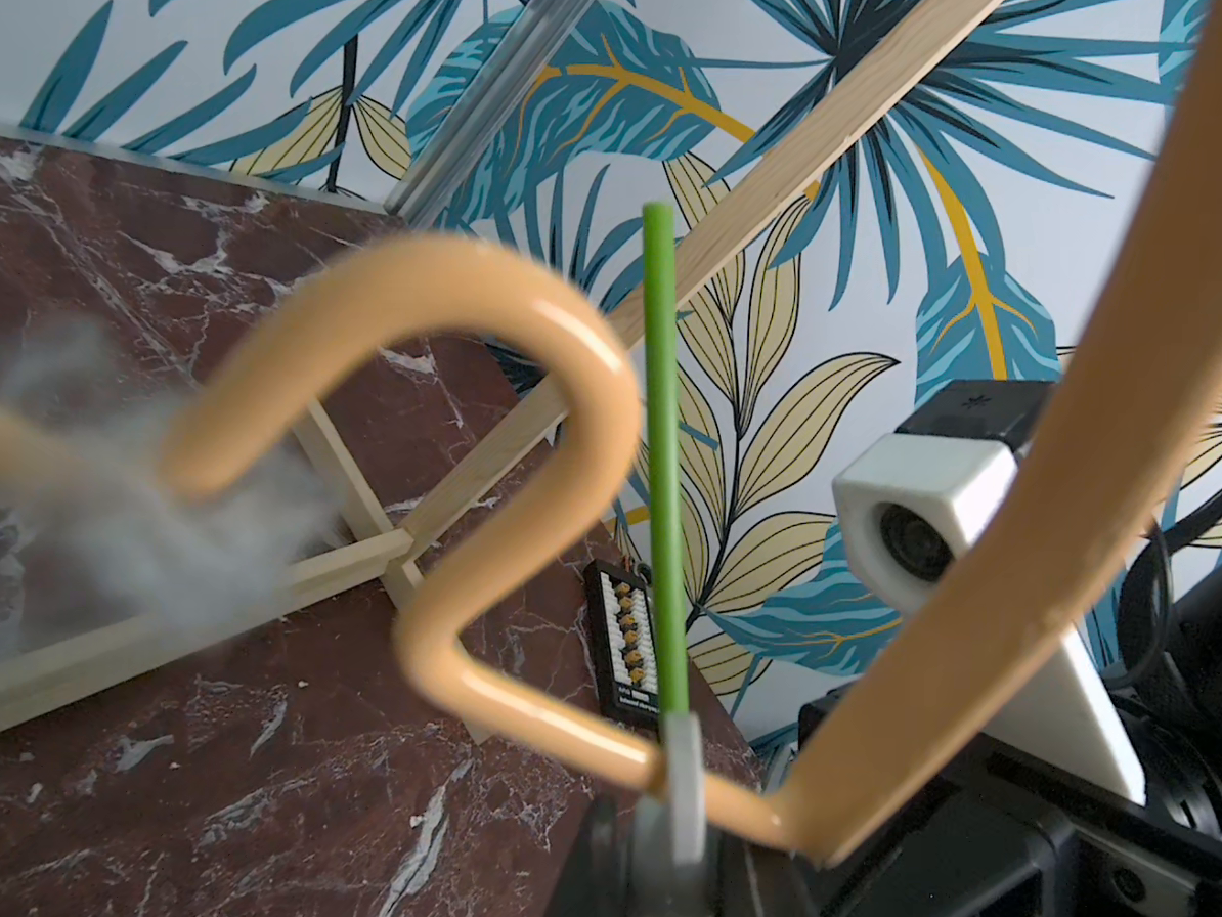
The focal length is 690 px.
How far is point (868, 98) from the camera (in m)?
0.332
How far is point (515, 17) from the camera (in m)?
0.733
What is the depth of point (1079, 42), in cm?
56.9
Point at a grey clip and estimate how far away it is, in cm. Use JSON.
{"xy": [671, 863], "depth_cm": 8.1}
